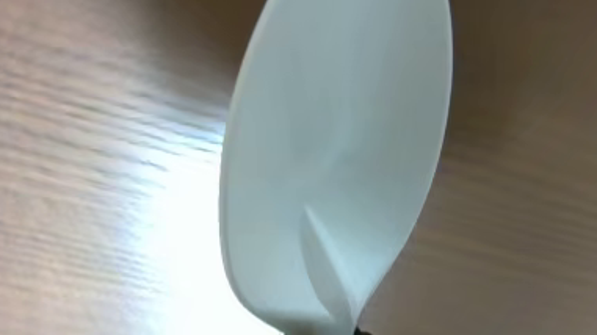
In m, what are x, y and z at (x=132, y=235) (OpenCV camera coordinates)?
(-0.044, 0.018, 0.137)

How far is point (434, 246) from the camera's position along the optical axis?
0.460 ft

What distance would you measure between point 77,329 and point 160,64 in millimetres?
86

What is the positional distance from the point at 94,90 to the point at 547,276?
13.3 cm

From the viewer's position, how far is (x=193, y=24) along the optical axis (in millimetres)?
113

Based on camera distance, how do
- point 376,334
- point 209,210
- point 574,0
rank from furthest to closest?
point 376,334
point 209,210
point 574,0

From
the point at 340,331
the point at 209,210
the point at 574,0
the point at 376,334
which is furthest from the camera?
the point at 376,334

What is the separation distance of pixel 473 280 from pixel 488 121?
0.163 ft

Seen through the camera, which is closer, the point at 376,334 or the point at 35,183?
the point at 35,183

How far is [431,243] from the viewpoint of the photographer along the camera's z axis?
0.459ft

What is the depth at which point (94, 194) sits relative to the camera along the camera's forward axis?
0.431 feet

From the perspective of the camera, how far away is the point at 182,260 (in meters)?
0.140

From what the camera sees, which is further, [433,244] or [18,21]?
[433,244]

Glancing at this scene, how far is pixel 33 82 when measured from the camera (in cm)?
11.8

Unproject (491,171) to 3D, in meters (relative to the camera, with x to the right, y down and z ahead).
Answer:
(0.050, 0.001, 0.130)

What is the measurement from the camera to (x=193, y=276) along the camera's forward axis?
0.469 feet

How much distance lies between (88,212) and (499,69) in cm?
10.8

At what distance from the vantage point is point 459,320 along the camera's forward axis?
0.152 meters

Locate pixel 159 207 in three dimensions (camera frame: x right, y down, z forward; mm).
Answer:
(-36, 10, 133)

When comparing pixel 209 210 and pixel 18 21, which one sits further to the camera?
pixel 209 210

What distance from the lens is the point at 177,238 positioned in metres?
0.137

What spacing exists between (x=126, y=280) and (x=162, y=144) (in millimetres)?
44
